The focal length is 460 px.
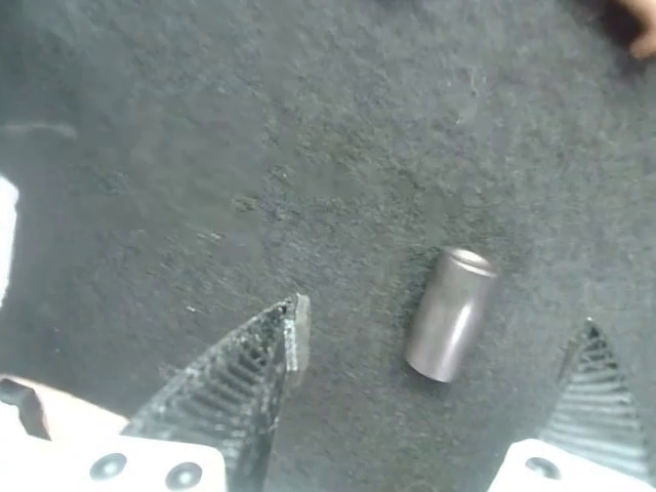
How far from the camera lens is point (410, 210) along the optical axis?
0.131 metres

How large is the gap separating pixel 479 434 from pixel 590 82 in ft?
0.351

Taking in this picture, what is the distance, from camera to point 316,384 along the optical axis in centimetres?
15.1

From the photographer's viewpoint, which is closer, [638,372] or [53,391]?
[638,372]

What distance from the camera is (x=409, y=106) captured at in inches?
4.87

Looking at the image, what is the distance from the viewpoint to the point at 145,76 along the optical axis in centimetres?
13.1

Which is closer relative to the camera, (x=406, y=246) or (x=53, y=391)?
(x=406, y=246)

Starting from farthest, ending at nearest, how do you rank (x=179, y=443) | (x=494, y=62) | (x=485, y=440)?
1. (x=485, y=440)
2. (x=494, y=62)
3. (x=179, y=443)

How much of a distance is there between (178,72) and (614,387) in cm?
13.0

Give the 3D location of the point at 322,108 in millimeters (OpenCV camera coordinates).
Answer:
(-4, -38, 127)

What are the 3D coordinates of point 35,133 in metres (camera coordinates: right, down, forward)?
(-0.092, -0.034, 0.140)

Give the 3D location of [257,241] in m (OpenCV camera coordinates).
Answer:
(-0.024, -0.002, 0.140)

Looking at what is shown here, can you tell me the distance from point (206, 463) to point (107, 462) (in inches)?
0.63

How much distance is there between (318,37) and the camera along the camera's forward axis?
122 millimetres

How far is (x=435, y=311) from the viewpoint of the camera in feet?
0.413

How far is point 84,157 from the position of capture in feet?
0.461

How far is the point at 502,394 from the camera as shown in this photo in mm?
143

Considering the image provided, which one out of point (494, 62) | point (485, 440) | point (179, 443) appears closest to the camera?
point (179, 443)

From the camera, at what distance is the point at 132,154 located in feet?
0.453

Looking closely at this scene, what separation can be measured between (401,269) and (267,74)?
0.067 m

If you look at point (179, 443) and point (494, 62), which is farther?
point (494, 62)

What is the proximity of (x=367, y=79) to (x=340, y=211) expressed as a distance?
0.037m

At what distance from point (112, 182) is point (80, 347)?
0.061m
